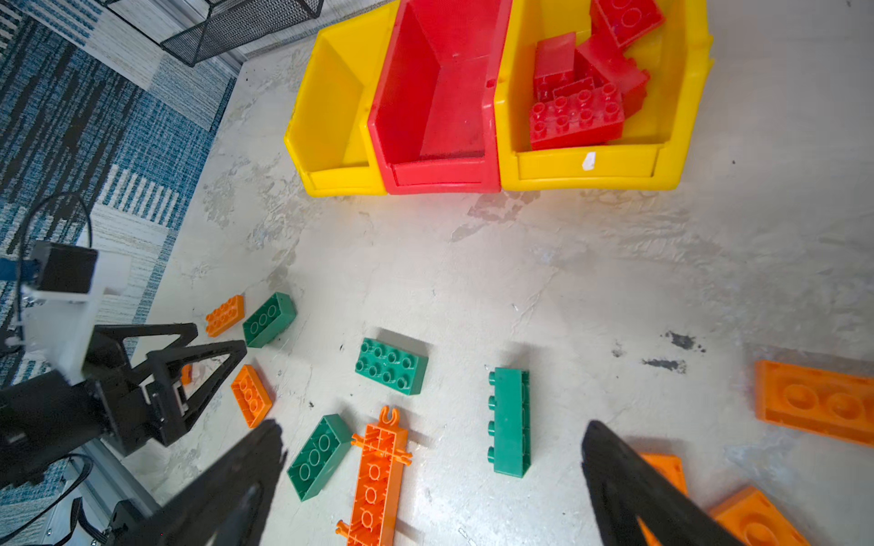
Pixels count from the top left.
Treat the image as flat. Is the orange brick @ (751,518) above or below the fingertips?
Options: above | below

below

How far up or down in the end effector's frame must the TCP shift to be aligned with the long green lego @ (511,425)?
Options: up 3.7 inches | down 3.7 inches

down 3.7 inches

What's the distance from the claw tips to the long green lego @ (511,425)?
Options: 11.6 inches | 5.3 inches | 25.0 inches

5.3 inches

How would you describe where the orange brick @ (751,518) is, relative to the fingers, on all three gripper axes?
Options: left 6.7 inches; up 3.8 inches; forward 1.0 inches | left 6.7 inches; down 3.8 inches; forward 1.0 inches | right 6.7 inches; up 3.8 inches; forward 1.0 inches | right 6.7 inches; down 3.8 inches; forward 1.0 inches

right 6.7 inches; down 3.8 inches; forward 1.0 inches

